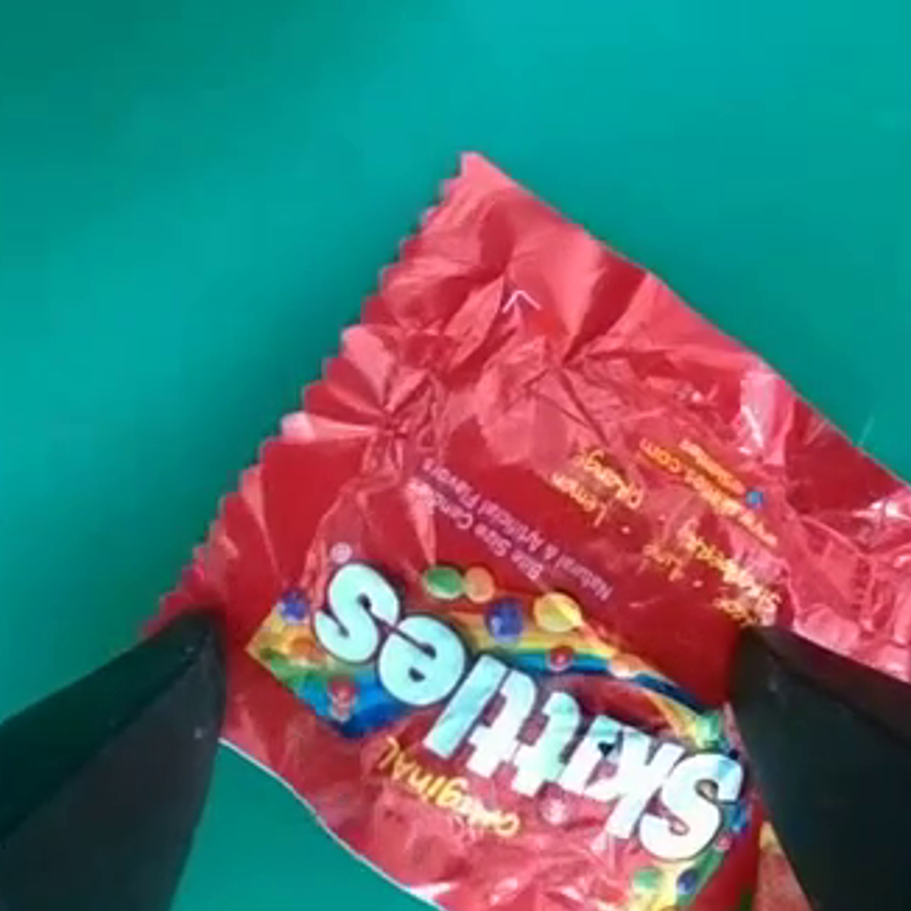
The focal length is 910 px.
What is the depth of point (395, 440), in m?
0.099
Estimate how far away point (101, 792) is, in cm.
7.3
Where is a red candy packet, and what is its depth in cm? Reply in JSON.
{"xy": [549, 493], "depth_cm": 9.9}
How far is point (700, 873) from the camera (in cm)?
10.5
